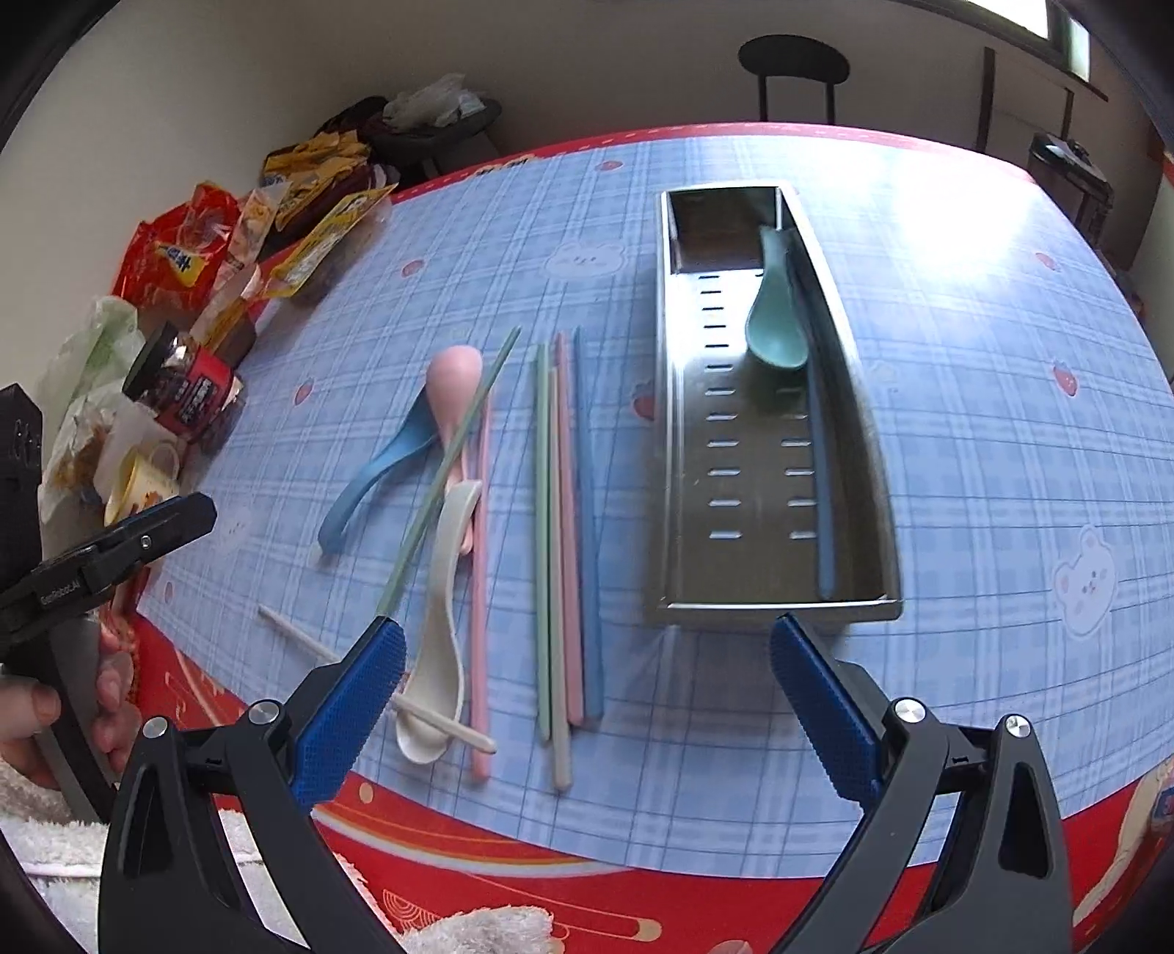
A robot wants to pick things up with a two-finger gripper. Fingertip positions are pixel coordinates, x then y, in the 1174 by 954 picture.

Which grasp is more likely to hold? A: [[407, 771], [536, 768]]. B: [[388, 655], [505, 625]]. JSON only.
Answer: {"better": "B", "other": "slips"}

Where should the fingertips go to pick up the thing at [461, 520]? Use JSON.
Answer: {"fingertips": [[415, 625], [484, 616]]}

